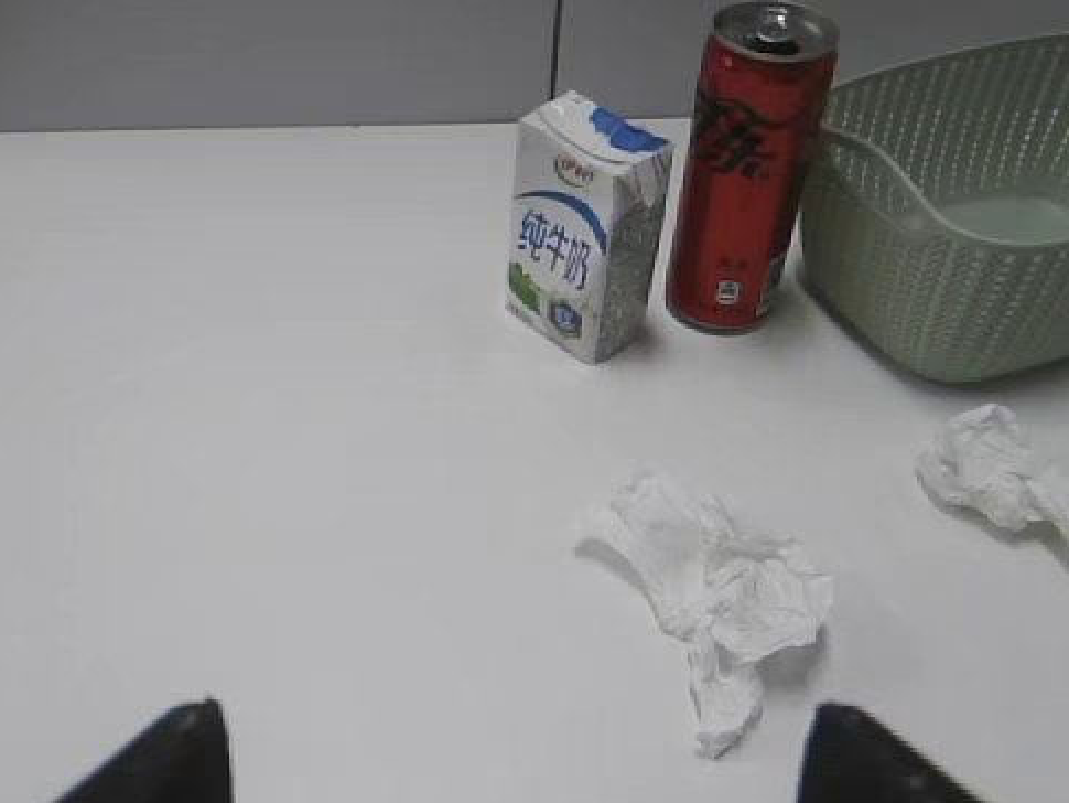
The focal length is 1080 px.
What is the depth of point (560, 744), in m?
0.396
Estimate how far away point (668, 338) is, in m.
0.556
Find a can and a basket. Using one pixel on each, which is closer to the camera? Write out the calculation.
Can: at (768, 54), depth ≈ 45.6 cm
Basket: at (999, 208), depth ≈ 61.8 cm
Compare the depths: 45.6 < 61.8
Closer to the camera: can
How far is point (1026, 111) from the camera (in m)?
0.586
